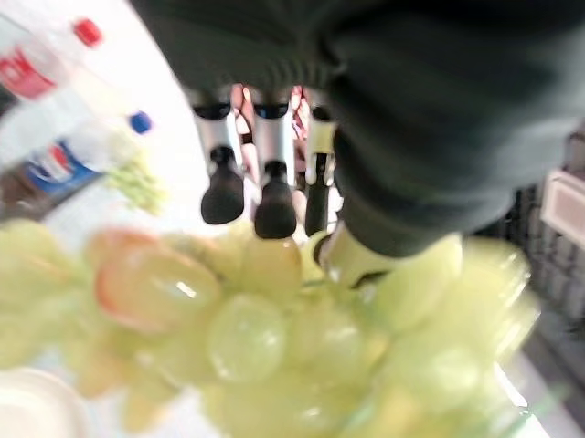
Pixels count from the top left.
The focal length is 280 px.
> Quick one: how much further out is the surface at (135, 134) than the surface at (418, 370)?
28.4 cm
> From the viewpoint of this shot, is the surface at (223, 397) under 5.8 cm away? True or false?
False
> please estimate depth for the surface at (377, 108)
5.5 cm
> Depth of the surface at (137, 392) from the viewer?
11.6 cm
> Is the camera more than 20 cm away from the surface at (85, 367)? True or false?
False
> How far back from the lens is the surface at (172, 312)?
10.7 cm
